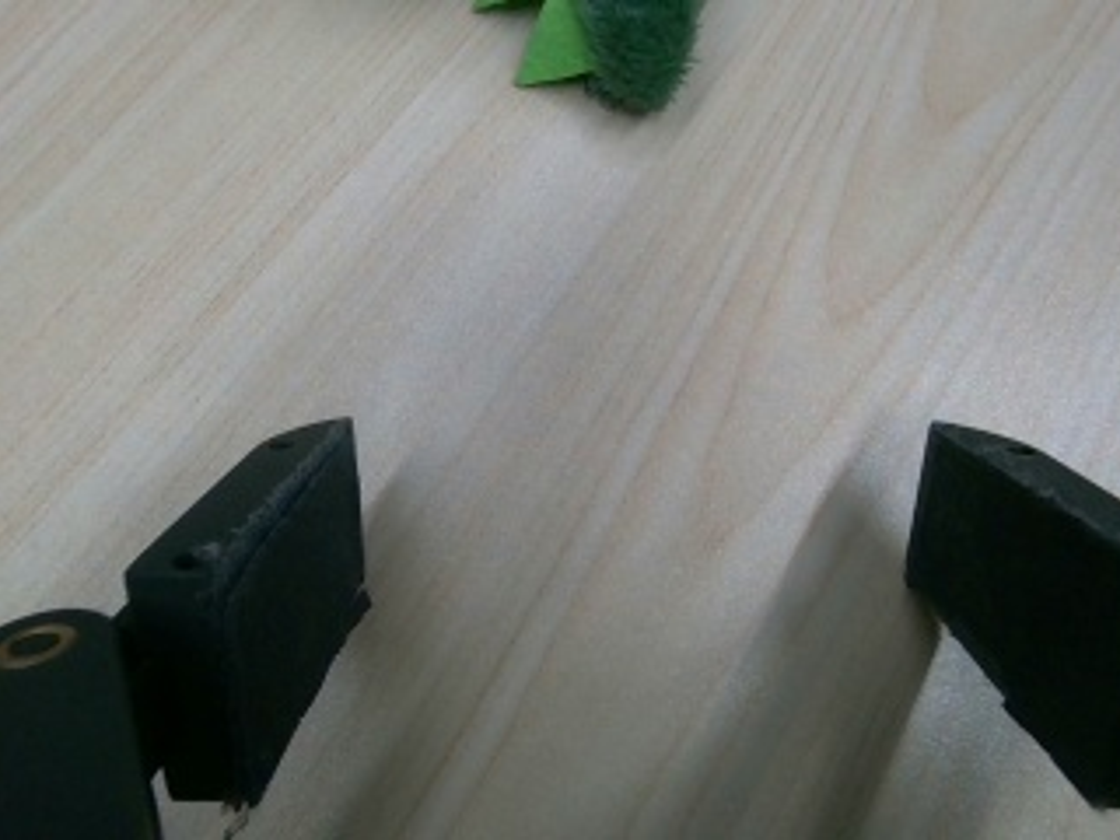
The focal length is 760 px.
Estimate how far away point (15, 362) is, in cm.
11.4
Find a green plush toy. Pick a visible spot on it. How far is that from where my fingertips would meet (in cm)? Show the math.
Where the fingertips would meet: at (635, 470), depth: about 11.4 cm
Green plush toy: at (610, 43), depth: about 12.0 cm
Forward = object depth - fingertip depth = 12.0 - 11.4 = 0.6 cm
Right of the fingertips: about -0.3 cm
Down from the fingertips: about -6.7 cm
Total distance = sqrt(forward^2 + right^2 + down^2) = sqrt(0.6^2 + (-0.3)^2 + (-6.7)^2) = 6.7 cm
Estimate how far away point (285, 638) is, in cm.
7.0
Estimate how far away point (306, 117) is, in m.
0.128
